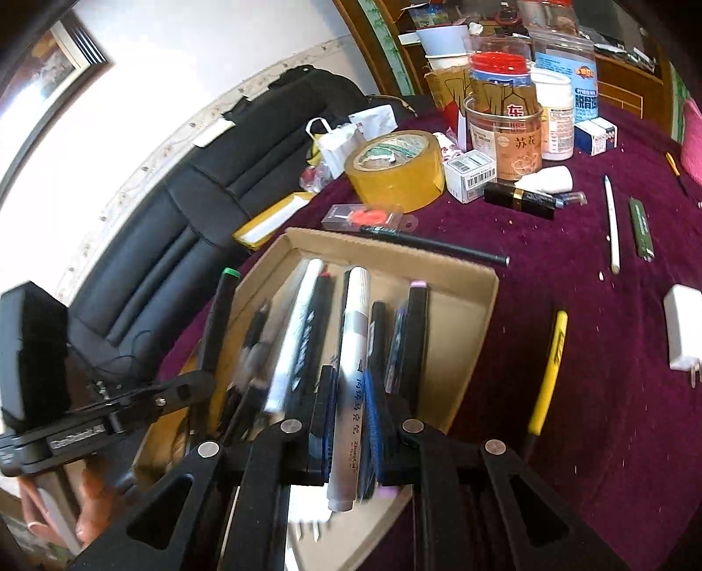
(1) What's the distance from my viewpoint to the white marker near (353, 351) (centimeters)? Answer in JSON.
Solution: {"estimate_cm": 13}
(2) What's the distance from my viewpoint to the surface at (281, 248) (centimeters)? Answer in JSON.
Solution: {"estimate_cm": 26}
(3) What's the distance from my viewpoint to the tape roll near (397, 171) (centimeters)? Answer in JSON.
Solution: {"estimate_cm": 23}
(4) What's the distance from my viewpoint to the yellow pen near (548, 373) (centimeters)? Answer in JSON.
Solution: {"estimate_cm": 13}
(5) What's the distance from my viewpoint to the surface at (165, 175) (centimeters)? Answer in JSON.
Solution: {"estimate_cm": 84}
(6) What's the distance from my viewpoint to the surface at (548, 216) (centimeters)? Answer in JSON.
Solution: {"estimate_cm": 18}
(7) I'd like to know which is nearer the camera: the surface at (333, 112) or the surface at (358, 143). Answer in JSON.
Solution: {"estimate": "surface at (358, 143)"}
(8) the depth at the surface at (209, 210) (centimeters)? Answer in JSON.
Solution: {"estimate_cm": 89}
